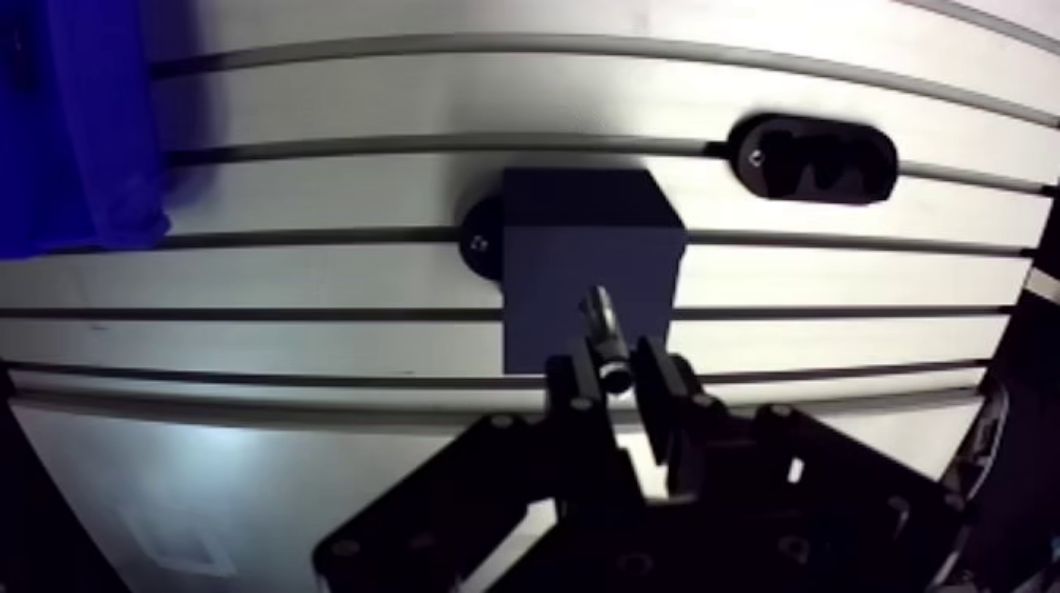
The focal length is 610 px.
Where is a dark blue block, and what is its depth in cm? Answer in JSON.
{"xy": [593, 229], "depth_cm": 23.8}
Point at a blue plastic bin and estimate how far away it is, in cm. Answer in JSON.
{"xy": [79, 141], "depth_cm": 20.2}
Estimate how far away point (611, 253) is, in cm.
24.3
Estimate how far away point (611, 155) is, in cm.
29.3
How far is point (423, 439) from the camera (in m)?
0.38
